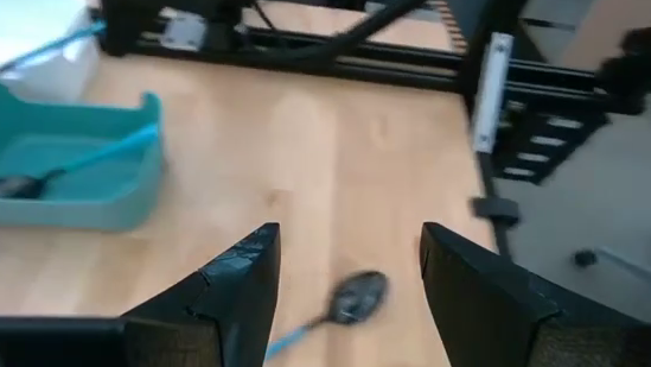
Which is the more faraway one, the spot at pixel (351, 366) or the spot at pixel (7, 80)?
The spot at pixel (7, 80).
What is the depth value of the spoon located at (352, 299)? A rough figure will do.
36 centimetres.
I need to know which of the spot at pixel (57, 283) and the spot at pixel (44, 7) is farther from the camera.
The spot at pixel (44, 7).
